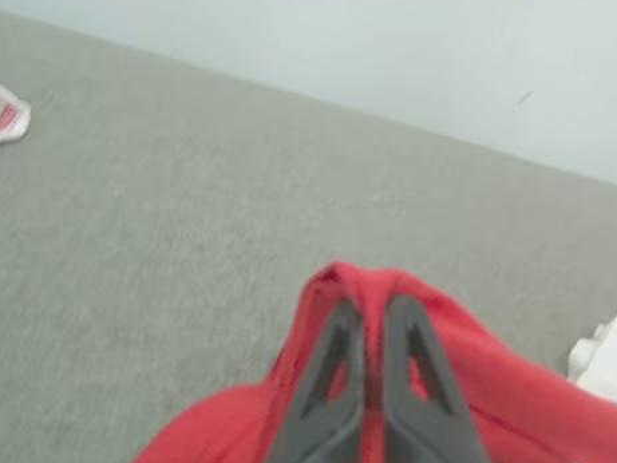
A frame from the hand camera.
depth check: the point at (58, 382) beyond the point at (348, 163)?
=> No
How far apart, point to point, are the point at (197, 32) and the point at (272, 7)? No need to be exact.
=> 69 millimeters
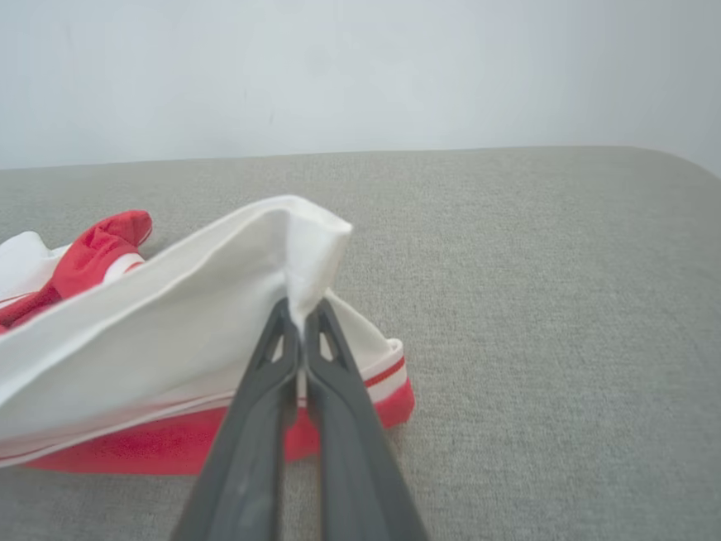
depth check: the point at (368, 119) beyond the point at (470, 308)?
=> Yes
How far apart, point to point, are the point at (706, 399) and the point at (470, 308)? No need to be exact.
=> 114 millimeters
